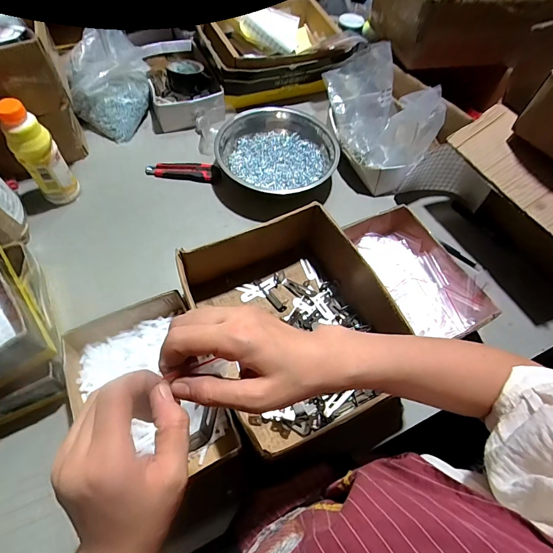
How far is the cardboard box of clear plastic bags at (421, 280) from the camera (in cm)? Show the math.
Edges: (381, 212), (467, 336)
Actual span parallel to the image plane ≈ 27.1 cm
Span in the image = √((467 - 381)² + (336 - 212)²) = 151 px
Focal length ≈ 350 px
Distance from the camera = focal length · actual span / span in the image = 350 · 27.1 / 151 = 62.8 cm
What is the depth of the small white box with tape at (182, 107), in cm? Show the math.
Edges: (177, 40), (191, 129)
Actual span parallel to the image plane ≈ 22.6 cm
Span in the image = √((191 - 177)² + (129 - 40)²) = 90 px
Distance from the camera = focal length · actual span / span in the image = 350 · 22.6 / 90 = 87.9 cm
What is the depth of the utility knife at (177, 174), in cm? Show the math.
Edges: (145, 167), (219, 175)
Actual span parallel to the image plane ≈ 16.0 cm
Span in the image = √((219 - 145)² + (175 - 167)²) = 74 px
Distance from the camera = focal length · actual span / span in the image = 350 · 16.0 / 74 = 75.7 cm
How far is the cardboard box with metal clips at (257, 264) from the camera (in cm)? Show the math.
Edges: (258, 226), (356, 449)
Actual span parallel to the image plane ≈ 37.6 cm
Span in the image = √((356 - 258)² + (449 - 226)²) = 244 px
Distance from the camera = focal length · actual span / span in the image = 350 · 37.6 / 244 = 53.9 cm
